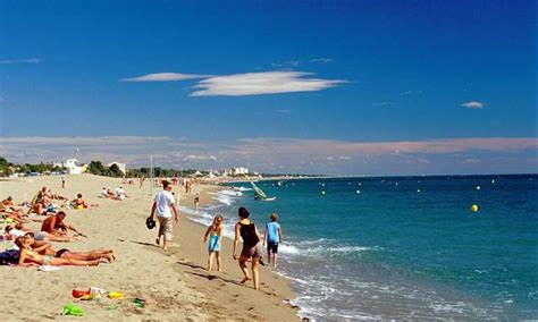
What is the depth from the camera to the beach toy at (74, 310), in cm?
757.8
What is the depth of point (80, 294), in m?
8.531
